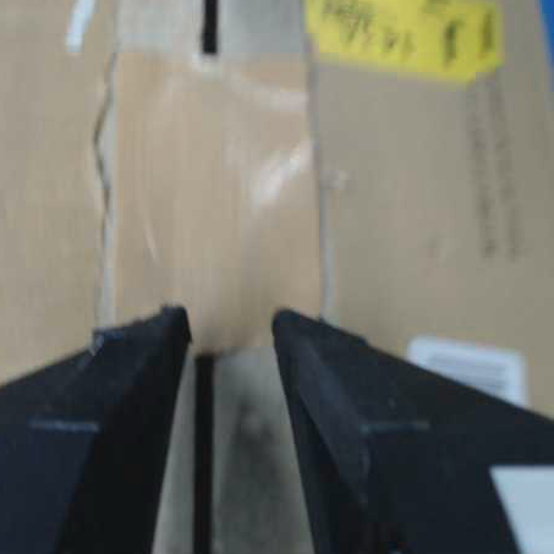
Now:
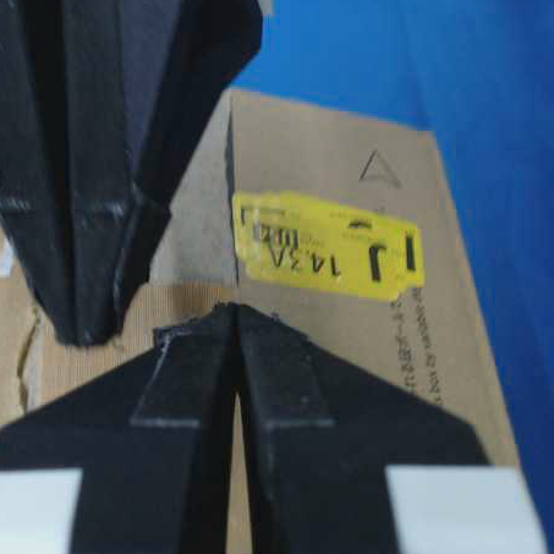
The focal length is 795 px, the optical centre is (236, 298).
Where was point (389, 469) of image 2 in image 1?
on the gripper
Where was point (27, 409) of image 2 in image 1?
[102, 178]
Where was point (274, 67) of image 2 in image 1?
out of view
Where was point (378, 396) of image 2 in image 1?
on the gripper
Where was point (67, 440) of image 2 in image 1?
on the gripper
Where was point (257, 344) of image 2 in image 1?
on the gripper
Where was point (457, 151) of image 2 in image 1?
out of view
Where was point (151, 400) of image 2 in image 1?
on the gripper
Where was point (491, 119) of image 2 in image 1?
out of view
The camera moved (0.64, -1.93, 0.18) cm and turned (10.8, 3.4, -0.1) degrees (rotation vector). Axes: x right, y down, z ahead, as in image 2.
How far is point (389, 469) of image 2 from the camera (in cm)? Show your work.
Same point in image 1: it moves with the camera, so can't triangulate
Depth ≈ 8.6 cm
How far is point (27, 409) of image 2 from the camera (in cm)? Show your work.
Same point in image 1: (102, 178)
Lens distortion: small
Corrected for the turn = (102, 178) rotated by (-10.8, -3.4, 0.1) degrees = (55, 328)
Disparity in y = 328 - 409 = -81 px
Pixels from centre = 328 - 298 = 30 px
Depth = (focal length * move down - pixels from centre * move ahead) / disparity = (795 * (-1.93) - 30 * 0.18) / (-81) = (-1534.35 - 5.4) / (-81) = -1539.75 / (-81) = 19.0 cm
